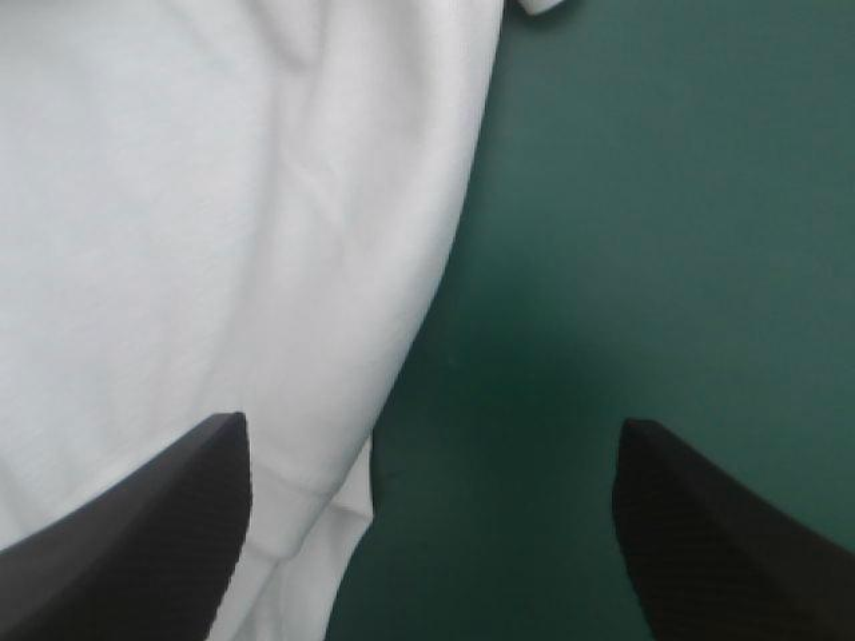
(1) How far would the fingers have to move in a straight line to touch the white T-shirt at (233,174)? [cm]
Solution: 12.5
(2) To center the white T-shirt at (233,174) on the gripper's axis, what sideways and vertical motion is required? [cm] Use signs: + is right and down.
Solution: (-6.2, -3.4)
